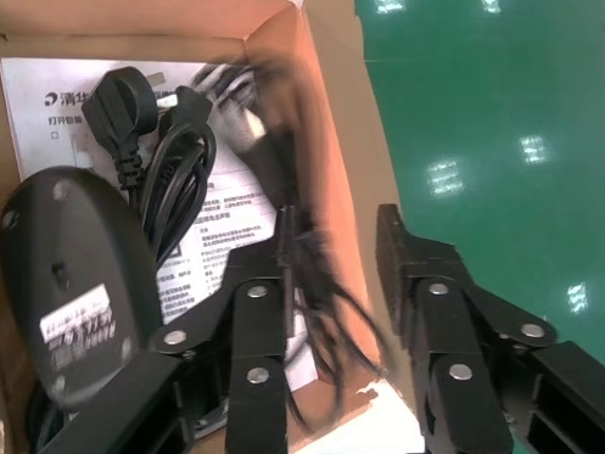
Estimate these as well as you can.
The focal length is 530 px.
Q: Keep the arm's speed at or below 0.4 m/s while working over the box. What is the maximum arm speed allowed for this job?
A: The maximum arm speed allowed is 0.4 m/s.
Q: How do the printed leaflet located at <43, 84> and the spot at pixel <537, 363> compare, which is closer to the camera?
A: the spot at pixel <537, 363>
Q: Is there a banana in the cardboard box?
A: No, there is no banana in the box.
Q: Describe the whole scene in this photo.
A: A black gripper is reaching over an open cardboard box on a shiny green surface. The box holds a white sheet of paper, a computer mouse lying upside down, and black cables, one with a plug. Part of the cabling near the gripper is blurred by motion.
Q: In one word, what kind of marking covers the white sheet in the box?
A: Text
